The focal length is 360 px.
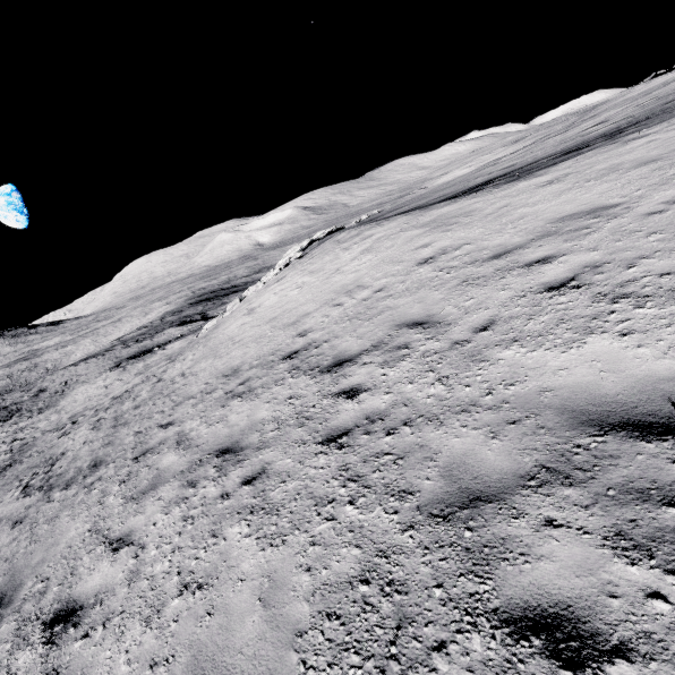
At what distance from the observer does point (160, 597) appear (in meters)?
3.99

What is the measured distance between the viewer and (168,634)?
11.4 feet

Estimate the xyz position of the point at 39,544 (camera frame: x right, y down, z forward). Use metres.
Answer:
(-5.79, 4.01, 7.07)

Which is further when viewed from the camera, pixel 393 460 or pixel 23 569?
pixel 23 569

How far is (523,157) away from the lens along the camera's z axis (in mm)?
20299

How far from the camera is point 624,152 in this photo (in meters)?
9.31

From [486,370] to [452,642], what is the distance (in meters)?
3.14

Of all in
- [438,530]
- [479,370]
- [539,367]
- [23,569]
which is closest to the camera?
[438,530]

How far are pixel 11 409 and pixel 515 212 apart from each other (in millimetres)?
50801

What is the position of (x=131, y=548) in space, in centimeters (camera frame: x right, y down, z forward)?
(-293, 302, 517)

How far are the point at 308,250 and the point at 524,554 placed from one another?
20.7 meters

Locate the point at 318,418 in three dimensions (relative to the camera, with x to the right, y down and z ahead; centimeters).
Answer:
(-30, 130, 579)

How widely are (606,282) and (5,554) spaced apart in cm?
1217

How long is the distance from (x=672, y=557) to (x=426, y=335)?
437 centimetres

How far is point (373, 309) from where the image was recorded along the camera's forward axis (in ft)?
28.4

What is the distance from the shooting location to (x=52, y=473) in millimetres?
11641

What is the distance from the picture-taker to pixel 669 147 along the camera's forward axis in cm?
822

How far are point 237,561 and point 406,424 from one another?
96.8 inches

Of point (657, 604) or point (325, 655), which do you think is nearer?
point (657, 604)

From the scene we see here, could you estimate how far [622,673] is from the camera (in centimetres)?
186

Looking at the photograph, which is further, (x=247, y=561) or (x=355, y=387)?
(x=355, y=387)

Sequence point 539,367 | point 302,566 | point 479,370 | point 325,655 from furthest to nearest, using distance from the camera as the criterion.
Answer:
point 479,370 > point 539,367 > point 302,566 > point 325,655

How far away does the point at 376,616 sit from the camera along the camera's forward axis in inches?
106
